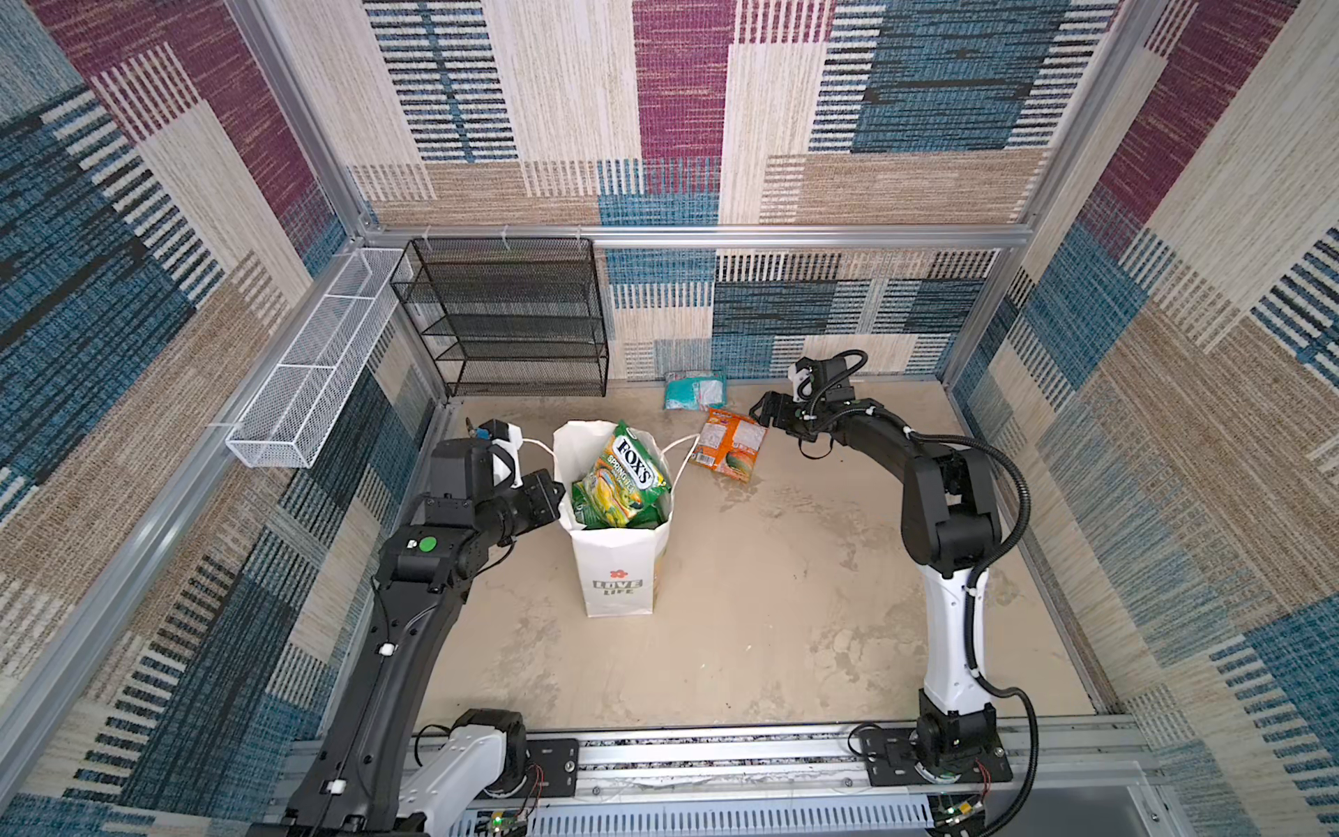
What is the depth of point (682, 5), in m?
0.71
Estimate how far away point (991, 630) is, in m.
0.89
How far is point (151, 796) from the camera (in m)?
0.56
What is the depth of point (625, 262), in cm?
104.2
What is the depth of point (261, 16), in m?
0.70
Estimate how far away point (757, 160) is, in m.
0.89
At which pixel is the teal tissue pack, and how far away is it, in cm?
(680, 393), 118.8 cm
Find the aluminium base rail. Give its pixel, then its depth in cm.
(717, 769), 75.6 cm
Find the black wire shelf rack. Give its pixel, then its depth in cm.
(498, 317), 112.5 cm
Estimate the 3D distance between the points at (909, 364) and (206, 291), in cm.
129.0
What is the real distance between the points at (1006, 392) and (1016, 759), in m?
0.66
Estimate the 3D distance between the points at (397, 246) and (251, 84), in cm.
26.9
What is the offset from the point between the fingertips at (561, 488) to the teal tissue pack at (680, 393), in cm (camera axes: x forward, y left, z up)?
43.6, -17.2, 17.0
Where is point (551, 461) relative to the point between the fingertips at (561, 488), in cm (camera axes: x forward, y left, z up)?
1.3, 1.8, 3.8
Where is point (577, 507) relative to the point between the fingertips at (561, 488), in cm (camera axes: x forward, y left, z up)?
10.3, -0.2, -4.1
